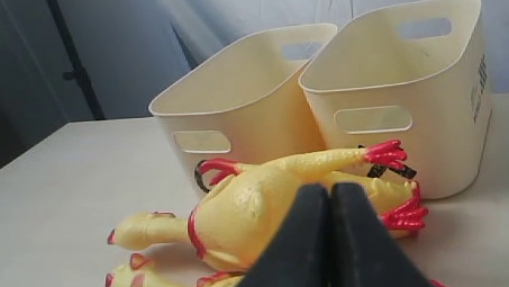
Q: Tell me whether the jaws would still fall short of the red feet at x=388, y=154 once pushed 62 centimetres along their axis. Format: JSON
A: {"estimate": false}
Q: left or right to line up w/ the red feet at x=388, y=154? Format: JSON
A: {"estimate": "right"}
